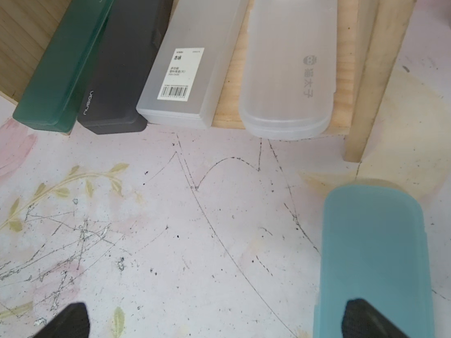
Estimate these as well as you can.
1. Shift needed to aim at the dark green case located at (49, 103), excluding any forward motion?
The offset is 18.3 cm left and 0.5 cm up.
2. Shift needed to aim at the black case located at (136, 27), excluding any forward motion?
The offset is 8.7 cm left and 7.5 cm up.
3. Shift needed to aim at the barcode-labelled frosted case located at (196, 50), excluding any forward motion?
The offset is 1.8 cm left and 5.9 cm up.
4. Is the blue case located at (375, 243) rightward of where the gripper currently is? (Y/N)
Y
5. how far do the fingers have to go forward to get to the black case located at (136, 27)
26.8 cm more.
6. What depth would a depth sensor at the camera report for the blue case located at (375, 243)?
It's about 21.9 cm away.
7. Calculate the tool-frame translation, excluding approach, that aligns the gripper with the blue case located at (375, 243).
The in-plane displacement from the gripper axis to the blue case located at (375, 243) amounts to 12.9 cm right and 6.6 cm down.
